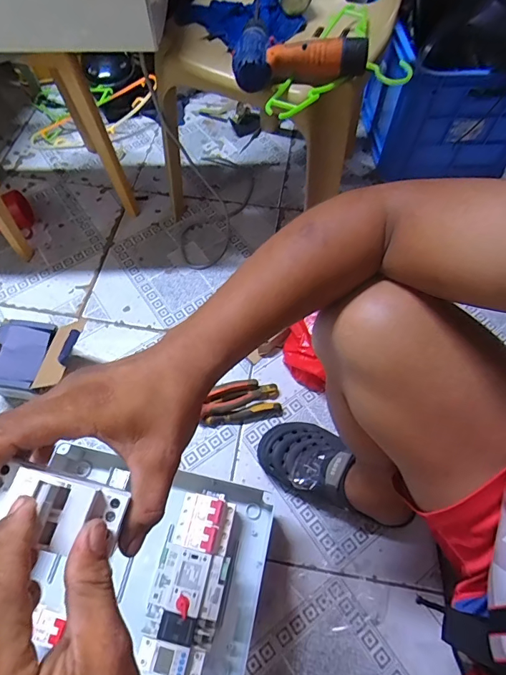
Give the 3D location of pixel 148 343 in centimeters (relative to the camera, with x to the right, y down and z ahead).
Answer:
(-22.9, 1.4, 90.8)

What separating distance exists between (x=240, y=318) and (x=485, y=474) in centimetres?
28.2

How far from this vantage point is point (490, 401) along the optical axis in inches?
14.37

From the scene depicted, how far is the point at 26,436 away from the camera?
233 millimetres

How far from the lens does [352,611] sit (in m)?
0.68

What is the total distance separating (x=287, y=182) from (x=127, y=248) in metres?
0.46

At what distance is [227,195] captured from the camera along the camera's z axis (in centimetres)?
109.8

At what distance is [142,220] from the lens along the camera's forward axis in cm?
106.4

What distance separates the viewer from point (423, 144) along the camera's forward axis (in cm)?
102.2

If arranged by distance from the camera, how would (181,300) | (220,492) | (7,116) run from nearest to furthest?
(220,492)
(181,300)
(7,116)

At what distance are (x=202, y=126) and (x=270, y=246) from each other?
1.06 metres

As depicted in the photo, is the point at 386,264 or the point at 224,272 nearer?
the point at 386,264

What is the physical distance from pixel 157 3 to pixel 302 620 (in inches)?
40.83

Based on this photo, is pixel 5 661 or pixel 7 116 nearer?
pixel 5 661

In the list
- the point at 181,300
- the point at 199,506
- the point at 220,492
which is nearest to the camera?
the point at 199,506

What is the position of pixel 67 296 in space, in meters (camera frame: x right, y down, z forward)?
(-0.430, -0.095, 0.954)

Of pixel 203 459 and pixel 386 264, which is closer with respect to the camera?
pixel 386 264

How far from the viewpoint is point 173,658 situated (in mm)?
530

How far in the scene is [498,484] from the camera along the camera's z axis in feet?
1.30

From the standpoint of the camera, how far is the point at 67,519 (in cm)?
22.9

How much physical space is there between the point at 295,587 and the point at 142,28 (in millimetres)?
923

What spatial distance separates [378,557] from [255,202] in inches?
33.59

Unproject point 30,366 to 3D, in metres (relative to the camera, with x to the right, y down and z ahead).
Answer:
(-0.431, 0.056, 0.799)
